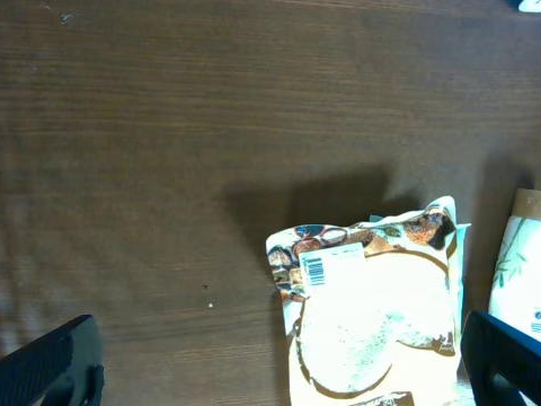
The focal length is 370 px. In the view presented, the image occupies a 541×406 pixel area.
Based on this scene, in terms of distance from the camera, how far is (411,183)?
32.3cm

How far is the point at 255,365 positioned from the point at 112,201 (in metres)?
0.18

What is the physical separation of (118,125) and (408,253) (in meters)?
0.24

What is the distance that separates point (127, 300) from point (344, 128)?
8.93 inches

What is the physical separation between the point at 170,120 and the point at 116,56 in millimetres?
61

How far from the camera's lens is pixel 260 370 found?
0.32 m

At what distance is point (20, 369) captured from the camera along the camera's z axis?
69 millimetres

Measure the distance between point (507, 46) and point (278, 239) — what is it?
279 mm

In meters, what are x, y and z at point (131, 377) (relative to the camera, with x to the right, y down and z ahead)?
(-0.113, 0.142, 0.299)

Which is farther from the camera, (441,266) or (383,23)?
(383,23)

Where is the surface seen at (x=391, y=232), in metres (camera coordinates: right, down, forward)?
(0.093, 0.023, 0.279)

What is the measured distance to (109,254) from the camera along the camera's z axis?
29.0 cm

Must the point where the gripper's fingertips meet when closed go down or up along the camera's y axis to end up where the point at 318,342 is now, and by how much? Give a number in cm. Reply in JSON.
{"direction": "down", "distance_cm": 8.1}

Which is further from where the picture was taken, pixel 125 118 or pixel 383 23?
pixel 383 23

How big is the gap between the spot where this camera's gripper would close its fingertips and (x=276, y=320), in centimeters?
22.9

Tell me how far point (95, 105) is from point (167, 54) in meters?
0.07

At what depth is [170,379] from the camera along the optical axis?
0.30m

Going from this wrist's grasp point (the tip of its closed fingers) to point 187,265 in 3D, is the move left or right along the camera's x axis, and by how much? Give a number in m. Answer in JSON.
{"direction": "left", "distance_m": 0.069}

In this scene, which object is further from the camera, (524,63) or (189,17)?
(524,63)

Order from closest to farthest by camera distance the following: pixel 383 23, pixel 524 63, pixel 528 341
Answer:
pixel 528 341 < pixel 383 23 < pixel 524 63

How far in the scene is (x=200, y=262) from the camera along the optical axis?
0.985 feet

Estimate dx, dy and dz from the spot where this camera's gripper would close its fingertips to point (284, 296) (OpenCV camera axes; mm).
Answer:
(9, 41, 201)

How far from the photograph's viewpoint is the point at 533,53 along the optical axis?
333 mm

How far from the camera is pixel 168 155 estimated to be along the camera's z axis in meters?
0.29

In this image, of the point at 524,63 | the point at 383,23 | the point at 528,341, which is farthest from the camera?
the point at 524,63

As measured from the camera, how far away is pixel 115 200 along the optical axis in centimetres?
28.7

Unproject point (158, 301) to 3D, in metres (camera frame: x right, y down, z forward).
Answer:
(-0.090, 0.080, 0.298)
